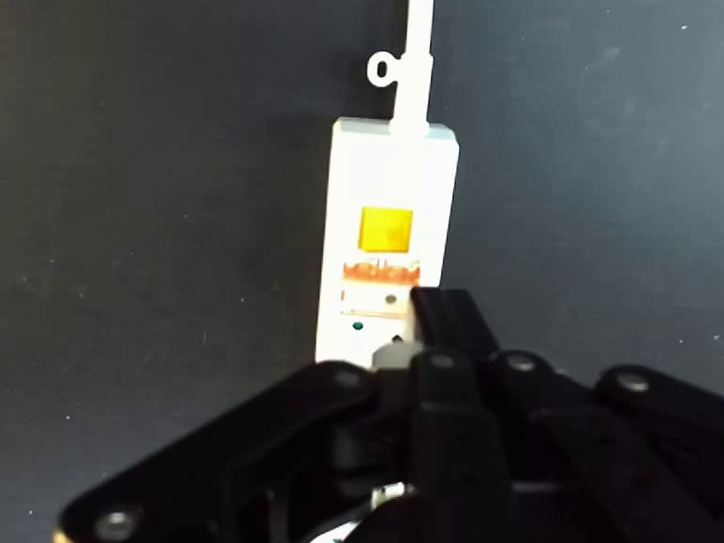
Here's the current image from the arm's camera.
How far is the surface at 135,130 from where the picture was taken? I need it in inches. 12.0 in
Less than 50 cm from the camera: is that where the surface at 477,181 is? Yes
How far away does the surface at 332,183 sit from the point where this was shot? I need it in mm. 290 mm
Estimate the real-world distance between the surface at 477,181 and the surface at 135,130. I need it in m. 0.157 m
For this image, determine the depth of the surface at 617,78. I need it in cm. 29.9 cm
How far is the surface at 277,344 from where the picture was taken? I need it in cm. 34.7 cm
